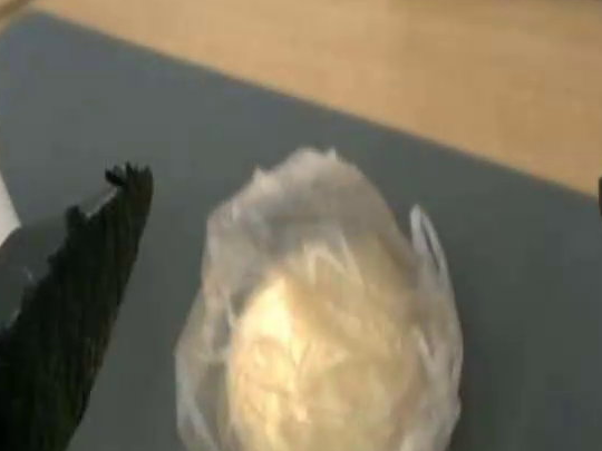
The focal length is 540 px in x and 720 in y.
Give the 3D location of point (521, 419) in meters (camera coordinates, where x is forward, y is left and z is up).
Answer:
(0.206, -0.084, -0.056)

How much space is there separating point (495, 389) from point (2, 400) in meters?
0.183

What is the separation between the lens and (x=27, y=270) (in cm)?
9.0

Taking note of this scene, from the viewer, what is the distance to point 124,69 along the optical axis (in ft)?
1.382

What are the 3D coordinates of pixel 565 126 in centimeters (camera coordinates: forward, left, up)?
(27.8, -14.0, 3.9)

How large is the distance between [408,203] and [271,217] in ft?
0.342

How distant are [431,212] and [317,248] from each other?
0.103 m

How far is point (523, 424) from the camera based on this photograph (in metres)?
0.204

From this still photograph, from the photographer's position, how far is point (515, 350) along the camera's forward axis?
220 mm

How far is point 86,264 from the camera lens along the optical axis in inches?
3.98

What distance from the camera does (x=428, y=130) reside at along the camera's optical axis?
30.2cm

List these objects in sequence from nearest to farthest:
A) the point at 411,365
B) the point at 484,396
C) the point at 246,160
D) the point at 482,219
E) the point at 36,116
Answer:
the point at 411,365 → the point at 484,396 → the point at 482,219 → the point at 246,160 → the point at 36,116

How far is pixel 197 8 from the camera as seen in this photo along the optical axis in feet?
1.480

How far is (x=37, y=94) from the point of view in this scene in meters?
0.435

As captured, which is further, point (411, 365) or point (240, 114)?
point (240, 114)

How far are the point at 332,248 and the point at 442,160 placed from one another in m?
0.123

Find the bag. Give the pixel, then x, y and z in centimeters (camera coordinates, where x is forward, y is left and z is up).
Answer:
(320, 365), at (18.2, -0.7, -3.5)

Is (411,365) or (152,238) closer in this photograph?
(411,365)
